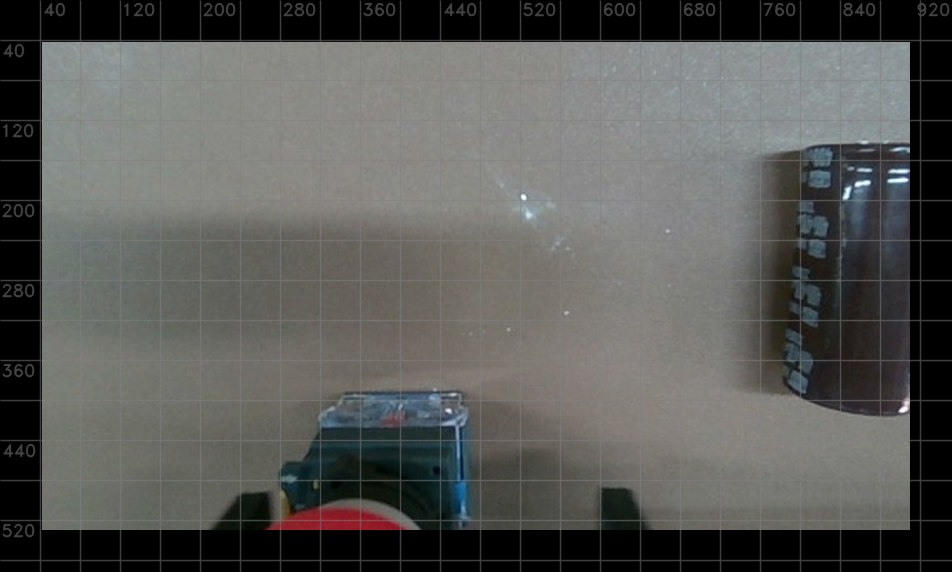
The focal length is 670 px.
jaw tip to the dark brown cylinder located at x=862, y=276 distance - 114 mm.
